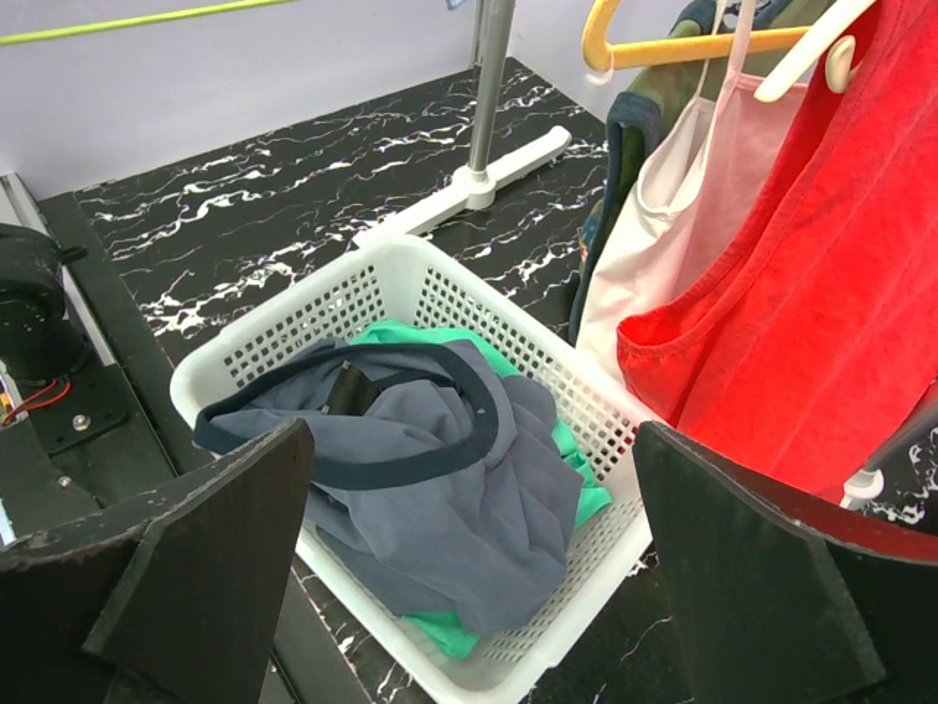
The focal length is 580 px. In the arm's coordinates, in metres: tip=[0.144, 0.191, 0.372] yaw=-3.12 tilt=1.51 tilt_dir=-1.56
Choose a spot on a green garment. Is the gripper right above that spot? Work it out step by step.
Green garment: pixel (441, 624)
Spot straight below the gripper: (434, 647)
Gap right in the image ≈ 0.005 m
Gap up in the image ≈ 0.017 m
Image right, in the arm's axes = (cos(yaw), sin(yaw)) = (cos(-3.12), sin(-3.12)) = (-1.000, -0.022)
Image up, in the arm's axes = (-sin(yaw), cos(yaw)) = (0.022, -1.000)
Move = gap right × image right + gap up × image up = 0.005 × (-1.000, -0.022) + 0.017 × (0.022, -1.000) = (-0.005, -0.017) m
Goal = tip + move = (0.144, 0.191) + (-0.005, -0.017) = (0.139, 0.174) m
Distance to move = √((-0.005)² + (-0.017)²) = 0.018 m
Lined up (within 0.02 m)? 0.018 < 0.02, so yes
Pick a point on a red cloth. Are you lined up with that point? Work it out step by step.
Red cloth: pixel (796, 355)
Spot straight below the gripper: (434, 647)
Gap right in the image ≈ 0.226 m
Gap up in the image ≈ 0.148 m
Image right, in the arm's axes = (cos(yaw), sin(yaw)) = (cos(-3.12), sin(-3.12)) = (-1.000, -0.022)
Image up, in the arm's axes = (-sin(yaw), cos(yaw)) = (0.022, -1.000)
Move = gap right × image right + gap up × image up = 0.226 × (-1.000, -0.022) + 0.148 × (0.022, -1.000) = (-0.223, -0.153) m
Goal = tip + move = (0.144, 0.191) + (-0.223, -0.153) = (-0.079, 0.038) m
Distance to move = √((-0.223)² + (-0.153)²) = 0.270 m
Lined up (within 0.02 m)? 0.270 ≥ 0.02, so no
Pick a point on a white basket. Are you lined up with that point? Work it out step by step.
White basket: pixel (402, 279)
Spot straight below the gripper: (434, 647)
Gap right in the image ≈ -0.044 m
Gap up in the image ≈ 0.328 m
Image right, in the arm's axes = (cos(yaw), sin(yaw)) = (cos(-3.12), sin(-3.12)) = (-1.000, -0.022)
Image up, in the arm's axes = (-sin(yaw), cos(yaw)) = (0.022, -1.000)
Move = gap right × image right + gap up × image up = -0.044 × (-1.000, -0.022) + 0.328 × (0.022, -1.000) = (0.051, -0.327) m
Goal = tip + move = (0.144, 0.191) + (0.051, -0.327) = (0.195, -0.136) m
Distance to move = √(0.051² + (-0.327)²) = 0.331 m
Lined up (within 0.02 m)? 0.331 ≥ 0.02, so no
